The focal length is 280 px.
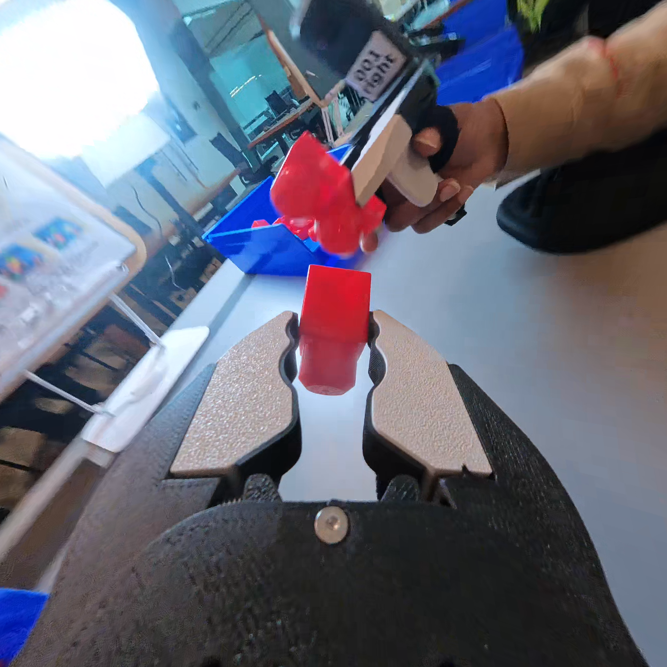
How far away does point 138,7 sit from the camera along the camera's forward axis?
4.015 m

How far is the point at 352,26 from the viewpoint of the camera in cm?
19.8

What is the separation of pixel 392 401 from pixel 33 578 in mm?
473

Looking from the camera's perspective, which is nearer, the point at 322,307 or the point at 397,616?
the point at 397,616

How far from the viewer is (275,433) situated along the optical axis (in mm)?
71

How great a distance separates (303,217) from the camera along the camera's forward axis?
0.162 meters

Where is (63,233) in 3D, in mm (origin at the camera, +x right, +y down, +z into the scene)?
(-372, -137, 385)

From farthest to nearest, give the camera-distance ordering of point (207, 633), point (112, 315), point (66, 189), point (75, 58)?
point (112, 315), point (75, 58), point (66, 189), point (207, 633)

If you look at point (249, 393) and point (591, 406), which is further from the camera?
point (591, 406)

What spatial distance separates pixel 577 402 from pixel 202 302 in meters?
0.634

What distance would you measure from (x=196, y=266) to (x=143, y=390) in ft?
6.454

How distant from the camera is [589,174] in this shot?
0.864ft

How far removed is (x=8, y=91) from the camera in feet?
1.332

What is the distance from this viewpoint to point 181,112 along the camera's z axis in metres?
4.777

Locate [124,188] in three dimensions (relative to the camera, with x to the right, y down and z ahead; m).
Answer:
(-1.169, -0.809, 1.565)

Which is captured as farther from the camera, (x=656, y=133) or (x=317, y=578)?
(x=656, y=133)

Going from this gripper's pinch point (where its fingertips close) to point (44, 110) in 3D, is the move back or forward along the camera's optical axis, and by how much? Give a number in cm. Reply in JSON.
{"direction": "forward", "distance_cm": 32.2}

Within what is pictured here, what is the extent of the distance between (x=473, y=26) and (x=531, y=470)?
1.515 meters

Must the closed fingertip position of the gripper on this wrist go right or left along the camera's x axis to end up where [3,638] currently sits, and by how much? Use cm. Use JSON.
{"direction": "left", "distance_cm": 20.0}

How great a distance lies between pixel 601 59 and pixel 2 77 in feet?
2.276

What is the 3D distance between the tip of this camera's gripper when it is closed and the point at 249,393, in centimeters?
7.2

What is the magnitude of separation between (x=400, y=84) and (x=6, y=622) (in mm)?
426

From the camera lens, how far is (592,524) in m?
0.139

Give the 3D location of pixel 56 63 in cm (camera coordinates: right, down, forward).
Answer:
(-41.1, -40.0, 41.5)

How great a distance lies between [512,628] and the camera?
3.9 cm

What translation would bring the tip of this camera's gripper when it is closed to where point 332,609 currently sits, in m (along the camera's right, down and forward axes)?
(0.000, 0.049, -0.104)

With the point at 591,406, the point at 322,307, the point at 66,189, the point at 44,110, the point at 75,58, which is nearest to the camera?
the point at 322,307
